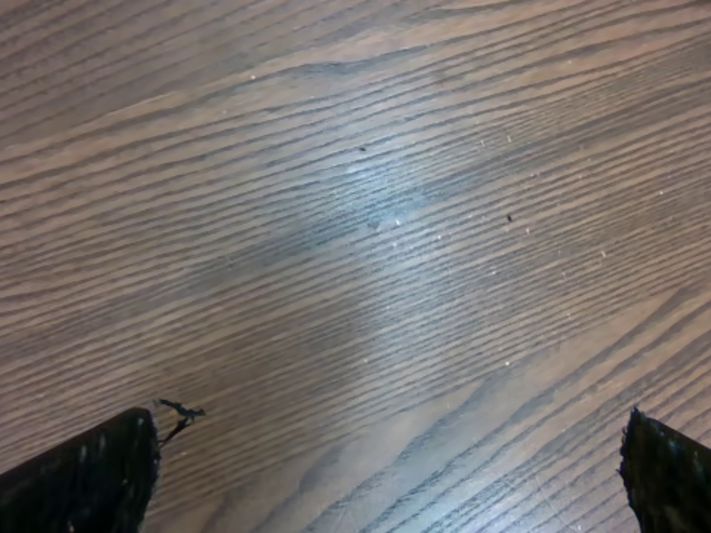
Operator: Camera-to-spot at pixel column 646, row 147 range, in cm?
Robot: Roughly 22.0 centimeters from the viewpoint.
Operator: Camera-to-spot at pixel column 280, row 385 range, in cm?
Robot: The camera is 20.7 centimeters from the spot at pixel column 280, row 385.
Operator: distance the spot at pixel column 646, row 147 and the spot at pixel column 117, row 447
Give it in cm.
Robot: About 24.2 centimeters, straight-line.
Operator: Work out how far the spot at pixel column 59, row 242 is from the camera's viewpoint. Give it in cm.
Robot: The spot at pixel column 59, row 242 sits about 20.5 centimeters away.
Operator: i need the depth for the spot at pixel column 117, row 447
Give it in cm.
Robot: Somewhere near 8.6 centimeters.
